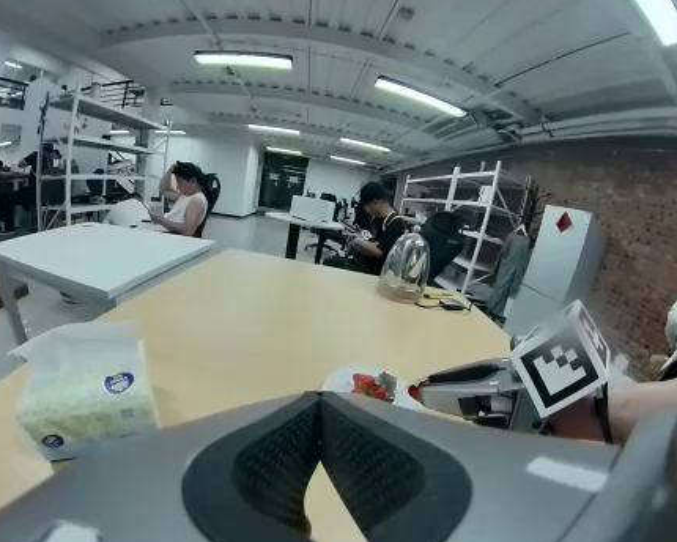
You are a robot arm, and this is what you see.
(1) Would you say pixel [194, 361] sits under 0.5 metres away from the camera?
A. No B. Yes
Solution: B. Yes
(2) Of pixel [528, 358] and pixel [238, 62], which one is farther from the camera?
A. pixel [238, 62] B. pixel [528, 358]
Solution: A. pixel [238, 62]
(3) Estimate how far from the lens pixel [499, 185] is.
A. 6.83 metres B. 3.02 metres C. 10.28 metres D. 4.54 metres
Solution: B. 3.02 metres
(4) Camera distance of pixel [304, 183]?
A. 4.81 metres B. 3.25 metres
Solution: A. 4.81 metres
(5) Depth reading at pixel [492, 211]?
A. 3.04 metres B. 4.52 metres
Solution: A. 3.04 metres
